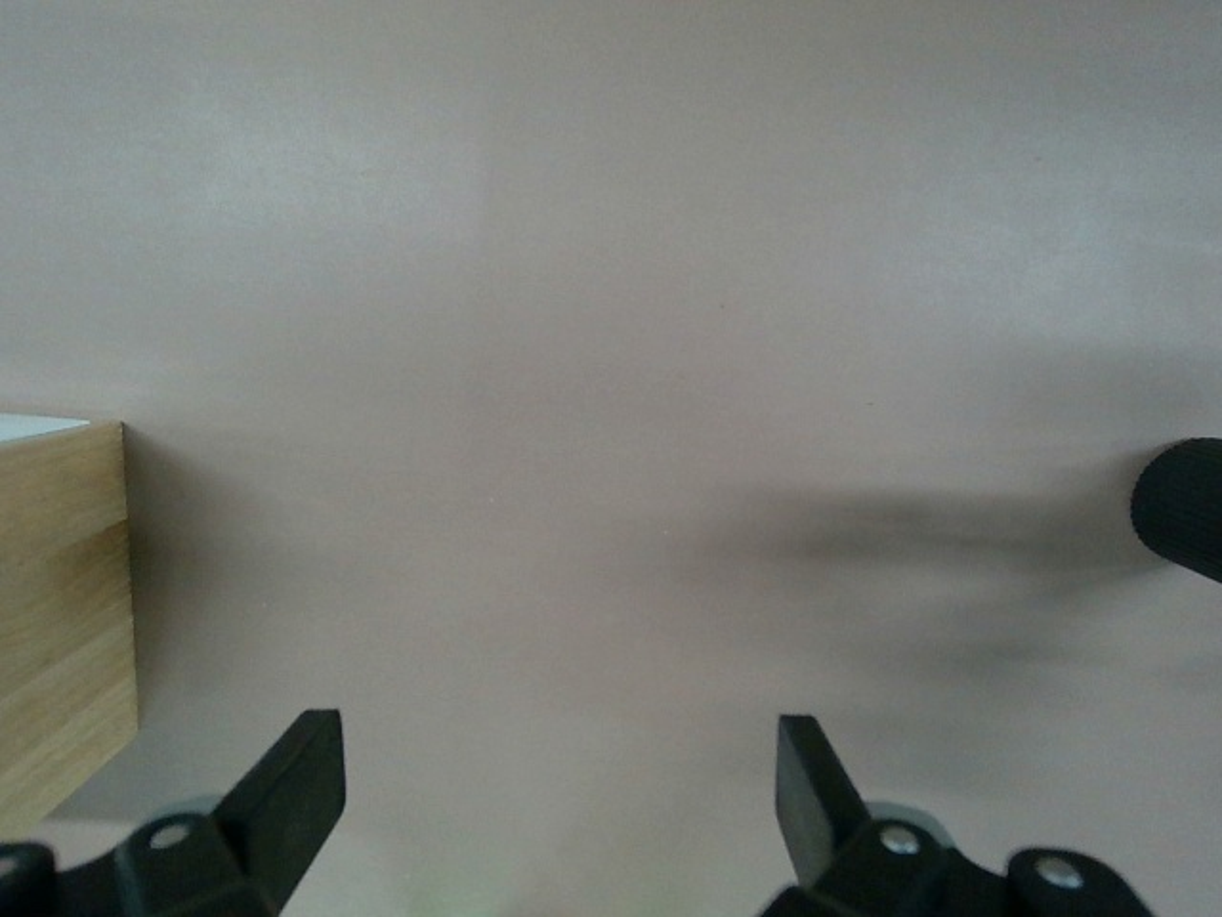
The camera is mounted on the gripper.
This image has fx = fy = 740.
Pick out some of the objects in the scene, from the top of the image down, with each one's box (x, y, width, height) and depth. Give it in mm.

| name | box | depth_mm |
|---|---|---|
| wooden box | [0, 415, 137, 424] | 495 |
| black cylinder | [1130, 439, 92, 144] | 493 |

